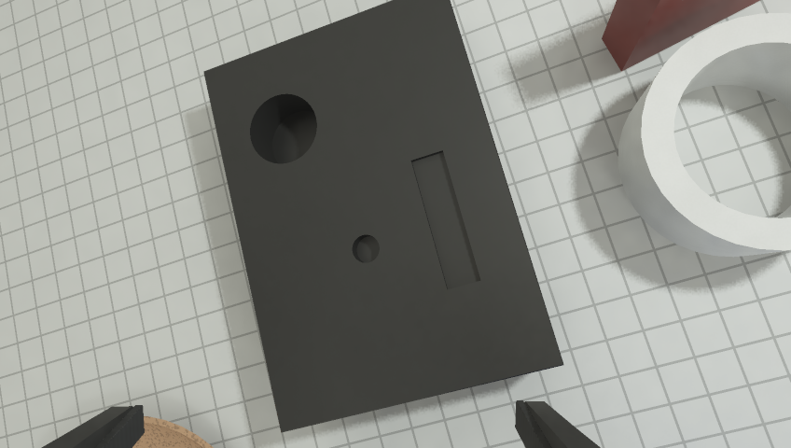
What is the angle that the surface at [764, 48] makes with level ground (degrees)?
90
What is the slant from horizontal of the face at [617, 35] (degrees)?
90
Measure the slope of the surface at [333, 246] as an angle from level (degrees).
0
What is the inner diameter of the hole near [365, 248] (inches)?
0.5
